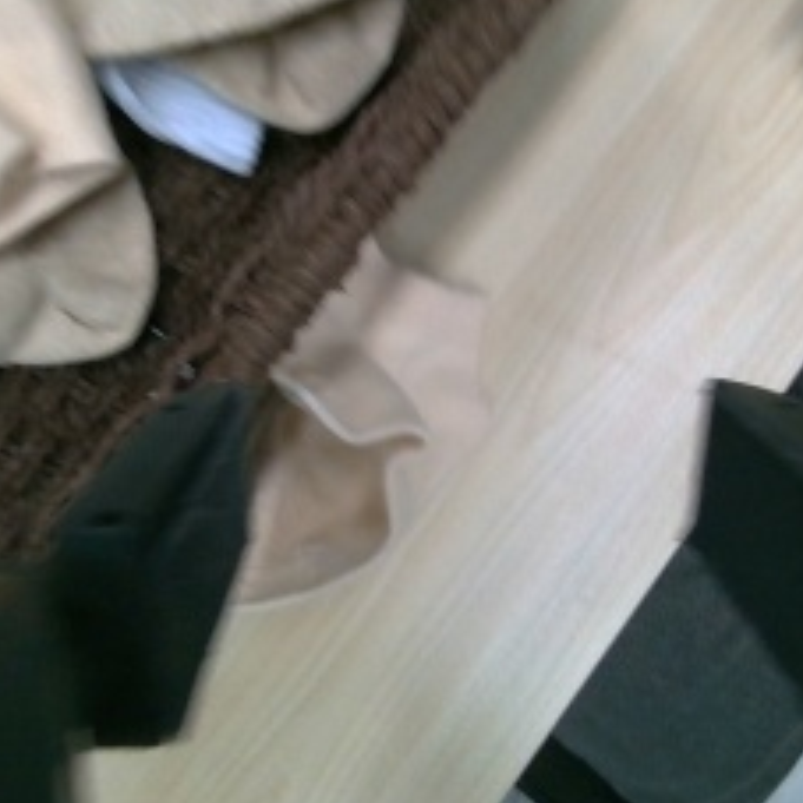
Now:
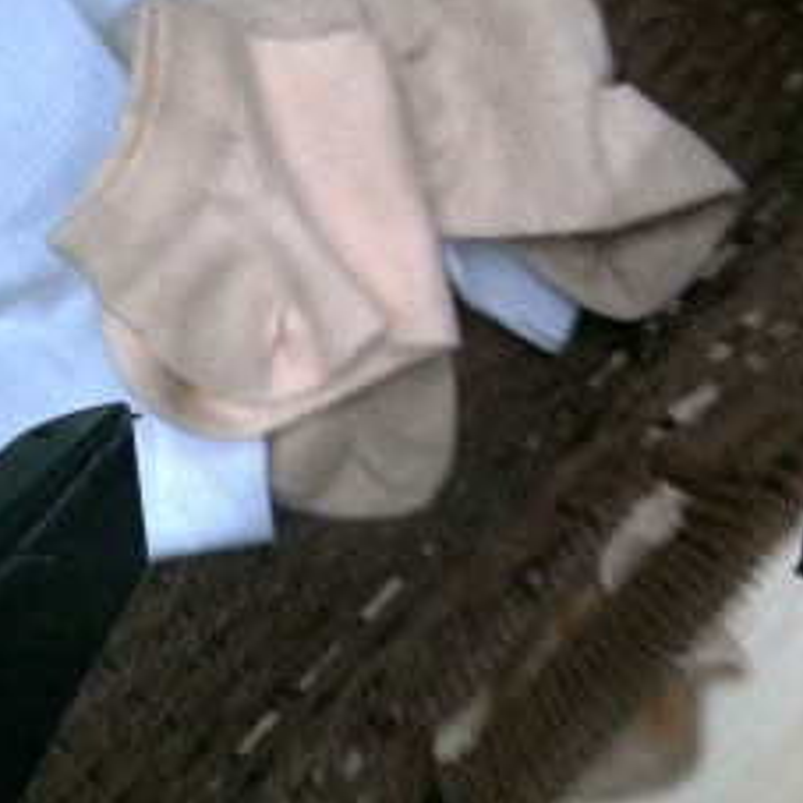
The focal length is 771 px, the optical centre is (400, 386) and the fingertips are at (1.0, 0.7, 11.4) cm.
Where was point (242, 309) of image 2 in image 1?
out of view
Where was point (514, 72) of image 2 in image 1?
out of view
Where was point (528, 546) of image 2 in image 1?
[194, 349]
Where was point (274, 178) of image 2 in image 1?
out of view
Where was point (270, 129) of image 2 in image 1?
out of view
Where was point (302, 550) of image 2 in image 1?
[17, 406]
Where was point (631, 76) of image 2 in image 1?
out of view
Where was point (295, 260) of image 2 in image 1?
out of view
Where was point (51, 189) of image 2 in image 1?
out of view
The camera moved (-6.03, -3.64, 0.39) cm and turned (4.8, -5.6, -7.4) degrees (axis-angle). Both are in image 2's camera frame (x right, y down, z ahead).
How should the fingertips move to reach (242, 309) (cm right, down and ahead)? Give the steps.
Same point in image 1: out of view, so can't triangulate
Depth by eye ≈ 18.9 cm
Right of the camera = (x − centre x) × depth ÷ focal length = (242 − 400) × 18.9 ÷ 771 = -3.9 cm
Down from the camera = (y − centre y) × depth ÷ focal length = (309 − 386) × 18.9 ÷ 771 = -1.9 cm
From the fingertips = (right, down, depth) − fingertips = (-3.9, -1.9, 18.9) − (1.0, 0.7, 11.4) = (-4.9, -2.6, 7.5) cm
Between the fingers? no
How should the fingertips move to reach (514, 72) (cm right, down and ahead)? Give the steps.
Same point in image 1: out of view, so can't triangulate
Depth by eye ≈ 20.2 cm
Right of the camera = (x − centre x) × depth ÷ focal length = (514 − 400) × 20.2 ÷ 771 = 3.0 cm
Down from the camera = (y − centre y) × depth ÷ focal length = (72 − 386) × 20.2 ÷ 771 = -8.2 cm
From the fingertips = (right, down, depth) − fingertips = (3.0, -8.2, 20.2) − (1.0, 0.7, 11.4) = (2.0, -8.9, 8.8) cm
Between the fingers? no
